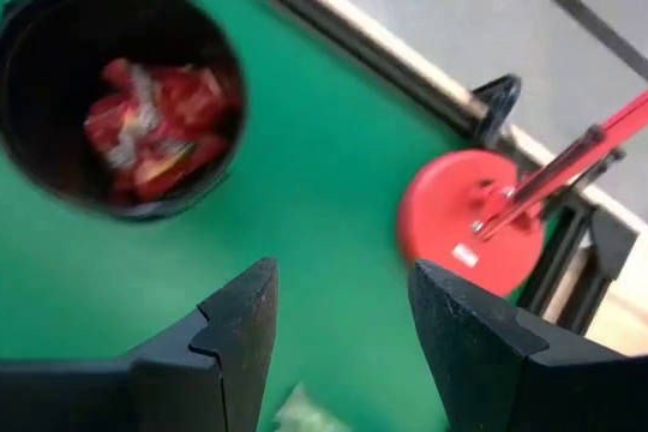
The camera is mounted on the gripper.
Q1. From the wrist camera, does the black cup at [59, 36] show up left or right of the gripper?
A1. I'm going with left.

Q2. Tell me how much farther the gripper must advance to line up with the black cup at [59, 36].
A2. Around 17.7 centimetres to go.

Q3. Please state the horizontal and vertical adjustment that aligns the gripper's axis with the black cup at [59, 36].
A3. It's 17.7 centimetres left and 7.5 centimetres up in the gripper's frame.

